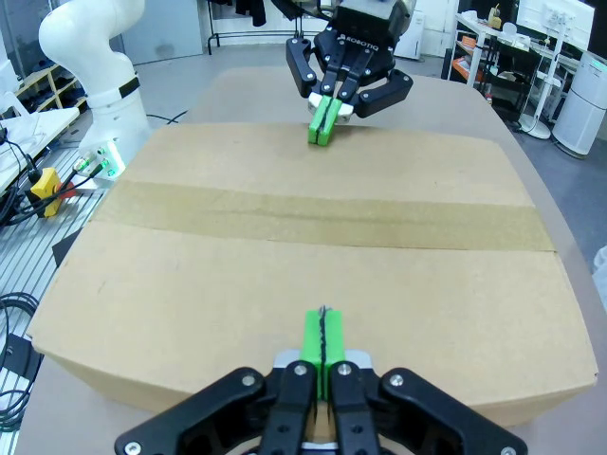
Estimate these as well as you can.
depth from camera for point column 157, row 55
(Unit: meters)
3.357 meters.
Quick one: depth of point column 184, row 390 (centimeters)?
14.4 centimeters.
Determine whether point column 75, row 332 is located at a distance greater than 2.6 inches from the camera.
Yes.
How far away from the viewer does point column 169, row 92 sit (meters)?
2.667 meters.
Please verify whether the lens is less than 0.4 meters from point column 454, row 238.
Yes.
